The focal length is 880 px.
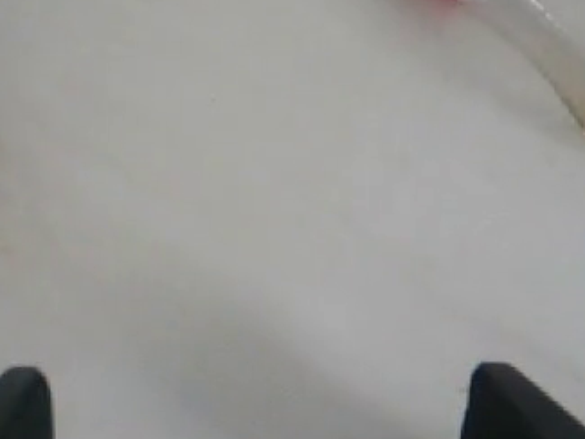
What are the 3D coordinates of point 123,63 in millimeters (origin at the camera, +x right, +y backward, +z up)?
(-86, -445, 79)

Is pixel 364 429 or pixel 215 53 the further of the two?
pixel 215 53

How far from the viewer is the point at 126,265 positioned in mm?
414

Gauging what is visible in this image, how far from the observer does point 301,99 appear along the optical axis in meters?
0.446

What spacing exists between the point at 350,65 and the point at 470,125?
0.068 metres

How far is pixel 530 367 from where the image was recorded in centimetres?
41.2

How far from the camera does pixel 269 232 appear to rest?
42.4cm

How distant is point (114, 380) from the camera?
0.399 m

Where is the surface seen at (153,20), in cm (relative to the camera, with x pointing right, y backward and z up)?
(-7.2, -45.4, 10.3)

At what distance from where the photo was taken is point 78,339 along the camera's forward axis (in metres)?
0.403

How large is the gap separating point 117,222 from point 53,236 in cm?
3.1

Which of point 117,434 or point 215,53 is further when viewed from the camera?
point 215,53

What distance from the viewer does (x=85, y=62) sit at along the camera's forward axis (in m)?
0.444

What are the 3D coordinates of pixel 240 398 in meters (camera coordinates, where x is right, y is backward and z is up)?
(-0.023, -0.400, -0.080)

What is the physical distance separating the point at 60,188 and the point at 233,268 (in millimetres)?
92

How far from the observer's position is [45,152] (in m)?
0.428

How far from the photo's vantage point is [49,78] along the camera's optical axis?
1.444 ft

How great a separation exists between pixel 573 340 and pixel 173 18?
0.252 metres

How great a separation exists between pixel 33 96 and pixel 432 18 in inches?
8.23

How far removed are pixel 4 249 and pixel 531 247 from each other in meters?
0.250
